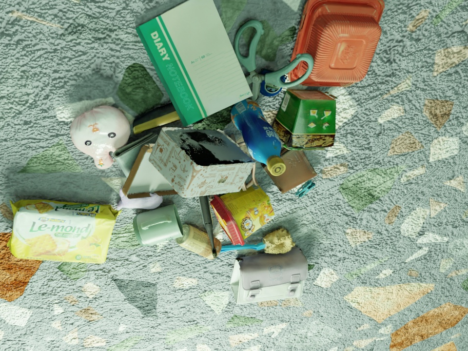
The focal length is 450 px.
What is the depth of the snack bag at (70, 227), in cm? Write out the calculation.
Edge pixels: (12, 227), (111, 235)
Actual size ≈ 23.2 cm
Apparent size = √((111 - 12)² + (235 - 227)²) = 99 px
Distance from the camera = focal length × actual size / apparent size = 450 × 23.2 / 99 = 105.5 cm
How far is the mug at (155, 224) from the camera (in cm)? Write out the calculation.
Edge pixels: (134, 231), (180, 218)
Actual size ≈ 11.4 cm
Apparent size = √((180 - 134)² + (231 - 218)²) = 48 px
Distance from the camera = focal length × actual size / apparent size = 450 × 11.4 / 48 = 106.9 cm
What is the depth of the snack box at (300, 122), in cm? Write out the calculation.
Edge pixels: (272, 124), (335, 124)
Actual size ≈ 13.5 cm
Apparent size = 335 - 272 = 63 px
Distance from the camera = focal length × actual size / apparent size = 450 × 13.5 / 63 = 96.4 cm
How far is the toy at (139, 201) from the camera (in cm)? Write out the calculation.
Edge pixels: (119, 194), (162, 201)
Actual size ≈ 10.3 cm
Apparent size = √((162 - 119)² + (201 - 194)²) = 44 px
Distance from the camera = focal length × actual size / apparent size = 450 × 10.3 / 44 = 105.3 cm
